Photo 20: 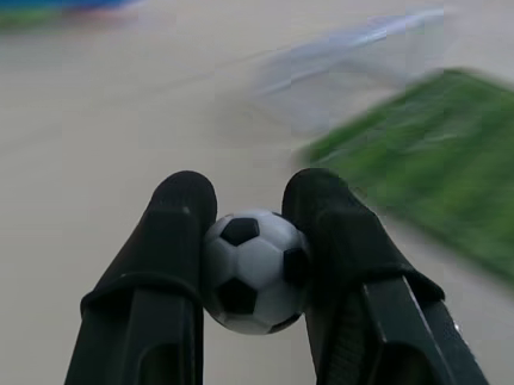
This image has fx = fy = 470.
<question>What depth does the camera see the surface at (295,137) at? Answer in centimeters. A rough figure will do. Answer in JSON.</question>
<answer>{"value_cm": 29}</answer>
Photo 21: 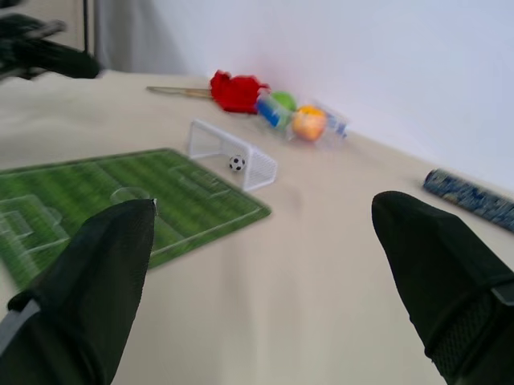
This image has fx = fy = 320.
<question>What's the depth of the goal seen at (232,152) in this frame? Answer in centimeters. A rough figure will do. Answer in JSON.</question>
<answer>{"value_cm": 49}</answer>
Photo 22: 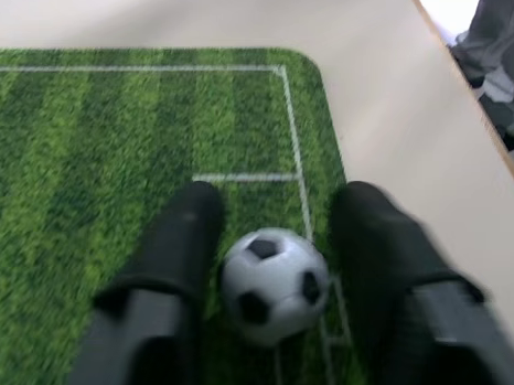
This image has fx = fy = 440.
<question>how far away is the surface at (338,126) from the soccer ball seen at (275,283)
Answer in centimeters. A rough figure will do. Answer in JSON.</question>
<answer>{"value_cm": 8}</answer>
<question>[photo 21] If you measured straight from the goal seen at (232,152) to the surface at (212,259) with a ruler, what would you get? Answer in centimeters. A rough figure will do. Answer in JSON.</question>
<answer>{"value_cm": 25}</answer>
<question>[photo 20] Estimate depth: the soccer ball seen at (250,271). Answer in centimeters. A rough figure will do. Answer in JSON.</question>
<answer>{"value_cm": 8}</answer>
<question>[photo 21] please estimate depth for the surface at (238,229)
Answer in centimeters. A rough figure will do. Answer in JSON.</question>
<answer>{"value_cm": 32}</answer>
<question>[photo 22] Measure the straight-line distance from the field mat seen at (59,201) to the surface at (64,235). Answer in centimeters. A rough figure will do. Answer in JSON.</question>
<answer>{"value_cm": 1}</answer>
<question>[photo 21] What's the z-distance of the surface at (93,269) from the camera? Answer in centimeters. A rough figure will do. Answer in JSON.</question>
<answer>{"value_cm": 6}</answer>
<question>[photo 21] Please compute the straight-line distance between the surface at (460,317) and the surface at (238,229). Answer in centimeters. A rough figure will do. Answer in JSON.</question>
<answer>{"value_cm": 27}</answer>
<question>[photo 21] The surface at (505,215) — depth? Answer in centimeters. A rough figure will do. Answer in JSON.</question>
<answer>{"value_cm": 47}</answer>
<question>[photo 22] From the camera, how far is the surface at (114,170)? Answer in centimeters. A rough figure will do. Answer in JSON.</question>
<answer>{"value_cm": 12}</answer>
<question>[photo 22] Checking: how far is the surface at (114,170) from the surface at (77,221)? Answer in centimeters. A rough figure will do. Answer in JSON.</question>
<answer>{"value_cm": 2}</answer>
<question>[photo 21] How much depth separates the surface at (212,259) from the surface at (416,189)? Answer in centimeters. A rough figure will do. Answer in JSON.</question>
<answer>{"value_cm": 27}</answer>
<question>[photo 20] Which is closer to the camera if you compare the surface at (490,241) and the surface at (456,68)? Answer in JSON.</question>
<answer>{"value": "surface at (490,241)"}</answer>
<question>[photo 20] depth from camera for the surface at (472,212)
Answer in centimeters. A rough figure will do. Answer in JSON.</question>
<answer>{"value_cm": 25}</answer>
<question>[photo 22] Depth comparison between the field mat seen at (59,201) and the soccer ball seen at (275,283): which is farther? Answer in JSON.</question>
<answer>{"value": "field mat"}</answer>
